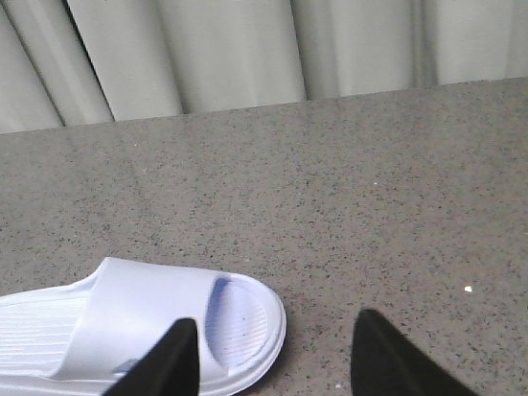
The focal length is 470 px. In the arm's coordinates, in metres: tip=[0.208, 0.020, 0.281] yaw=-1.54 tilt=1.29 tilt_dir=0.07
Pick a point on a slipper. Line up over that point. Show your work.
Slipper: at (25, 359)
Going straight down, the gripper lands: below the picture
Offset right in the picture ≈ -0.190 m
Offset up in the picture ≈ 0.126 m
Picture right, in the arm's axes = (cos(yaw), sin(yaw)) = (cos(-1.54), sin(-1.54)) = (0.031, -1.000)
Picture up, in the arm's axes = (-sin(yaw), cos(yaw)) = (1.000, 0.031)
Move = offset right * picture right + offset up * picture up = -0.190 * (0.031, -1.000) + 0.126 * (1.000, 0.031) = (0.120, 0.194) m
New position = tip + move = (0.208, 0.020) + (0.120, 0.194) = (0.328, 0.214) m
Length of the move = sqrt(0.120^2 + 0.194^2) = 0.228 m
Already lined up (within 0.02 m)? 0.228 >= 0.02, so no
